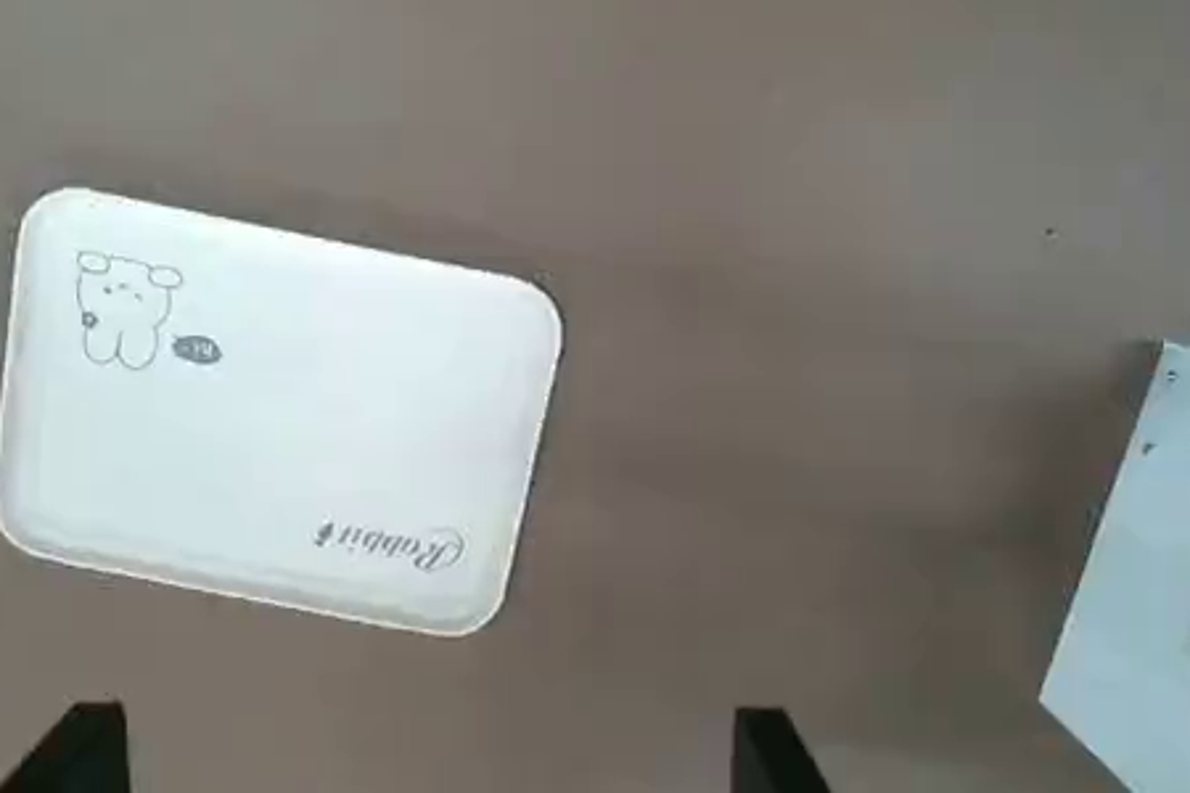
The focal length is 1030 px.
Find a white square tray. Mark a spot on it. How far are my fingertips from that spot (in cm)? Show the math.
Where the fingertips would meet: pixel (436, 723), depth ≈ 15.6 cm
White square tray: pixel (255, 413), depth ≈ 59.9 cm
Ahead = object depth - fingertip depth = 59.9 - 15.6 = 44.3 cm
Right of the fingertips ≈ -12.9 cm
Down from the fingertips ≈ -3.7 cm
Distance = √(ahead² + right² + down²) = √(44.3² + (-12.9)² + (-3.7)²) = 46.3 cm
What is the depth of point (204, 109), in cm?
56.3
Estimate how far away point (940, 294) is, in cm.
58.8
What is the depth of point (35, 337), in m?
0.59
